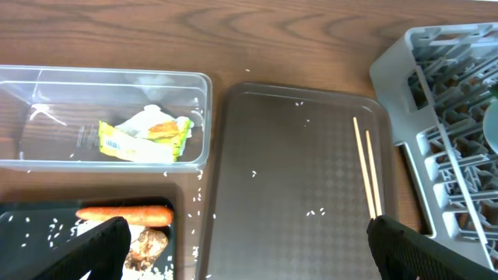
### what sideways move puts the gripper in line with the carrot at pixel (149, 216), in millimeters?
left by 141 millimeters

### How far past the fingertips, in the pointing direction, is the carrot at pixel (149, 216), in millimeters?
198 millimeters

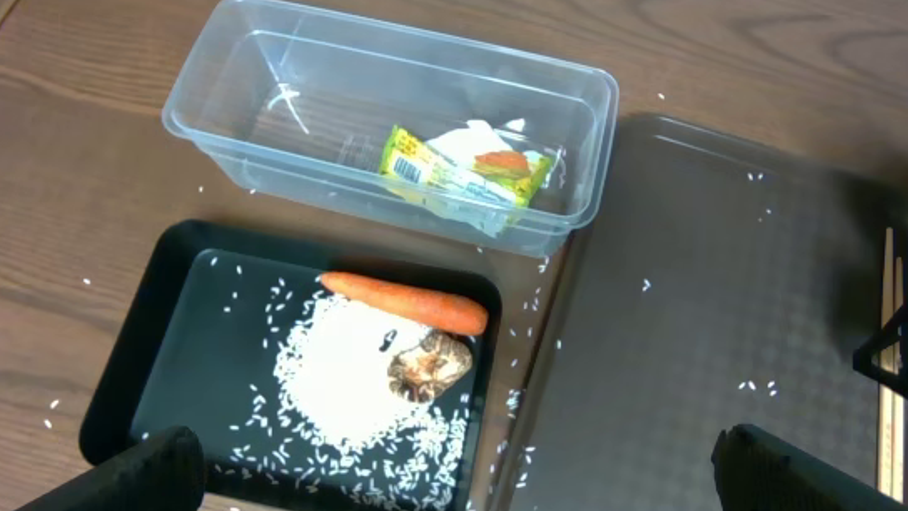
### what sideways move puts the gripper in line with the carrot at pixel (446, 311), in millimeters?
left by 12 millimeters

### How far past the fingertips, in the pointing direction, is the carrot at pixel (446, 311), in millimeters?
282 millimeters

